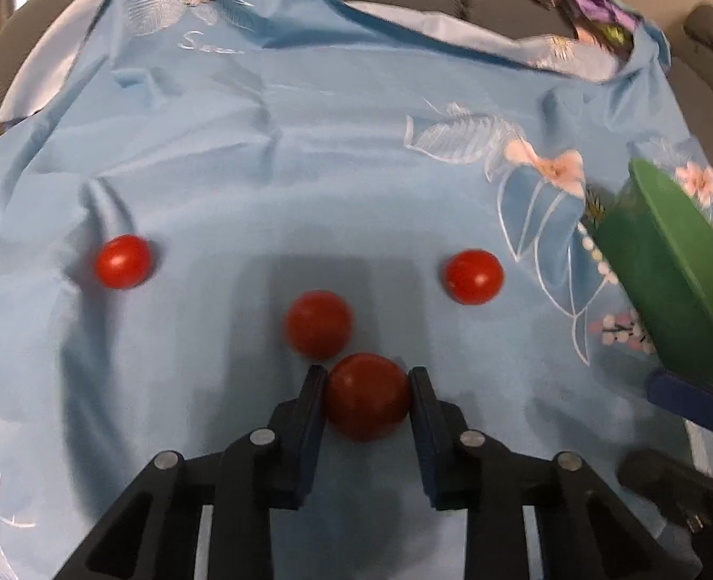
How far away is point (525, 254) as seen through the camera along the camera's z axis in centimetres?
18.4

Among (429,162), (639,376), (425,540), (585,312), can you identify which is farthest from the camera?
(429,162)

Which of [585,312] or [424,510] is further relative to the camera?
[585,312]

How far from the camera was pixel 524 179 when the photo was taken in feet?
0.62

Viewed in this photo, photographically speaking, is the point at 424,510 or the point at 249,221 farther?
the point at 249,221

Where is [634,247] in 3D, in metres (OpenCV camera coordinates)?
(0.164, -0.026, 0.140)

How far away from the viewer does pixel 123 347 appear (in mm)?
121

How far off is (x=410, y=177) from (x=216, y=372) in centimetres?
15.6

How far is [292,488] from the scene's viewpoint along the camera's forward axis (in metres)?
0.06

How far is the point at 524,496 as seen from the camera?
6.0 centimetres

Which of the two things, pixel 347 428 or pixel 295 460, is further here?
pixel 347 428

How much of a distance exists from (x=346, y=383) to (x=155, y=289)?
0.11 meters

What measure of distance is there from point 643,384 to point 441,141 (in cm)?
19.8

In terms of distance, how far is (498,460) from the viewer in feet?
0.22

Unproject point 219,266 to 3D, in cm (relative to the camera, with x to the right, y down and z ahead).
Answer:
(-6.8, -1.1, 15.1)

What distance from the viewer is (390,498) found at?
10.9cm

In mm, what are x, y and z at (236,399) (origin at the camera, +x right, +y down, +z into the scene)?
(-50, 44, 122)

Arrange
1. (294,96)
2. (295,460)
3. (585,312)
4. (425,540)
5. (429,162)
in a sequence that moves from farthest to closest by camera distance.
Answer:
(294,96) > (429,162) > (585,312) > (425,540) > (295,460)

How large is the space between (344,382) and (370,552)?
72 mm

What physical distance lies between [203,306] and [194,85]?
0.573 feet

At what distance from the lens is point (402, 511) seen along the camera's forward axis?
0.350 feet

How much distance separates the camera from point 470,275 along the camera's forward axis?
0.488ft

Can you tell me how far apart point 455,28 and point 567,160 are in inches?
11.99
